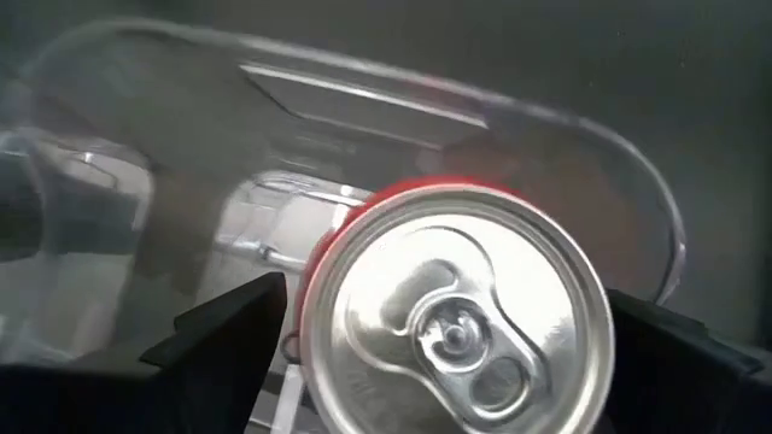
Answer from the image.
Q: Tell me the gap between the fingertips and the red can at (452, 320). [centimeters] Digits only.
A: 3.4
